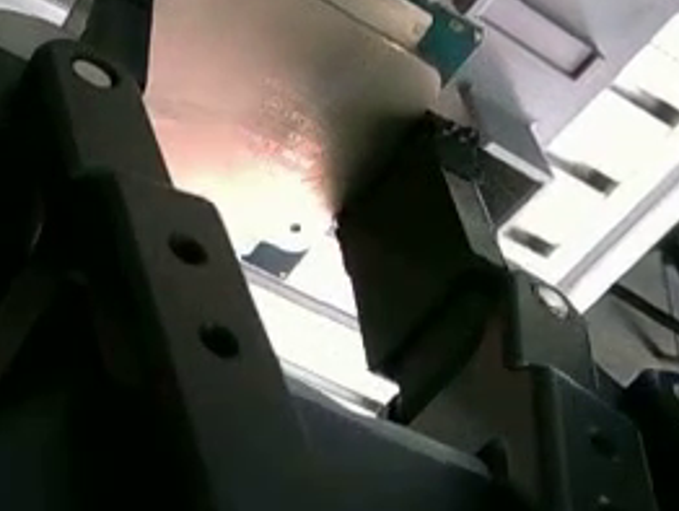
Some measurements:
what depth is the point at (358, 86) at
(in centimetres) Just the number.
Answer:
14.5
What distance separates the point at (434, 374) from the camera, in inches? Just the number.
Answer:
5.1
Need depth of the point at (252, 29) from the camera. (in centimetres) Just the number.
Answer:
13.8
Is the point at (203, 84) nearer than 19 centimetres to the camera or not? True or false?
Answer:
True.
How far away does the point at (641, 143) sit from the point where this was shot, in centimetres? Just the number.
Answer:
45.0
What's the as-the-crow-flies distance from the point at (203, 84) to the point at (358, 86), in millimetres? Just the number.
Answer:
22
